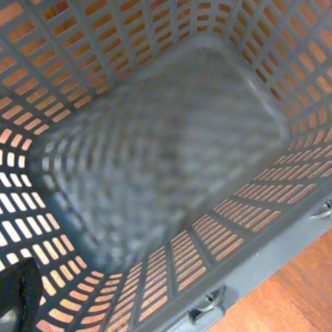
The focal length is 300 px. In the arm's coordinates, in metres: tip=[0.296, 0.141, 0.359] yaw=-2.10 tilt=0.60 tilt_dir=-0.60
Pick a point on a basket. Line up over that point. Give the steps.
Basket: at (170, 158)
Spot straight below the gripper: (178, 224)
Gap right in the image ≈ -0.013 m
Gap up in the image ≈ 0.097 m
Image right, in the arm's axes = (cos(yaw), sin(yaw)) = (cos(-2.10), sin(-2.10)) = (-0.505, -0.863)
Image up, in the arm's axes = (-sin(yaw), cos(yaw)) = (0.863, -0.505)
Move = gap right × image right + gap up × image up = -0.013 × (-0.505, -0.863) + 0.097 × (0.863, -0.505) = (0.090, -0.038) m
New position = tip + move = (0.296, 0.141) + (0.090, -0.038) = (0.386, 0.103) m
Distance to move = √(0.090² + (-0.038)²) = 0.098 m
Already lined up (within 0.02 m)? 0.098 ≥ 0.02, so no
